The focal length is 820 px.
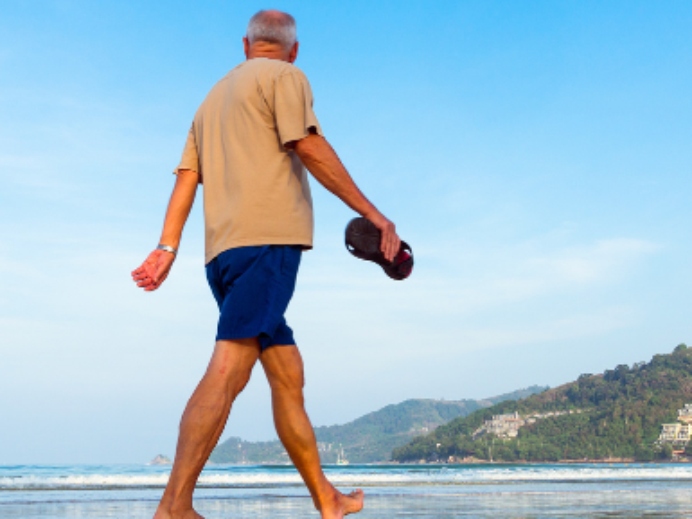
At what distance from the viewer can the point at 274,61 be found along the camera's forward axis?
2765 mm

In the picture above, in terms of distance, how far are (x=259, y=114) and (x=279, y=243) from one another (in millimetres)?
467

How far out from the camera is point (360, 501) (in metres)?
3.01

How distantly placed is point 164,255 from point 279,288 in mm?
456

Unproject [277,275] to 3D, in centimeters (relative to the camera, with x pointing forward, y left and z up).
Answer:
(251, 21, -5)

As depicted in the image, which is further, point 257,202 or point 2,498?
point 2,498

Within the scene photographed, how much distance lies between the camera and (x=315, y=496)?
9.32 feet

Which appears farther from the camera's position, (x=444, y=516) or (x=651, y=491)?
(x=651, y=491)

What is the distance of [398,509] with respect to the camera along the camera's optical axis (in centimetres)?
522

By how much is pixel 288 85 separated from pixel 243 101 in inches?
6.8

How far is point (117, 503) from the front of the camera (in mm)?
6466

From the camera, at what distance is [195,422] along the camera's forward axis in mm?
2418

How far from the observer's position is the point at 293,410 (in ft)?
9.03

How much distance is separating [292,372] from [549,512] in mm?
2754

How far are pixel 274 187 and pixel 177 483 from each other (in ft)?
3.18

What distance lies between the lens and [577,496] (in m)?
7.29

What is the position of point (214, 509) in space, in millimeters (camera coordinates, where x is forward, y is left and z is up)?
(5681, 929, -1755)

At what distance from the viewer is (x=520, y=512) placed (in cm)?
483

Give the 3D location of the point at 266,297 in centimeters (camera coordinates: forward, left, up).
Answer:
(249, 25, -11)

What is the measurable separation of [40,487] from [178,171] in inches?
367

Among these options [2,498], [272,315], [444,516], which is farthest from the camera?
[2,498]

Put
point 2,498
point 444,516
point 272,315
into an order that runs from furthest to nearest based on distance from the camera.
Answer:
point 2,498
point 444,516
point 272,315
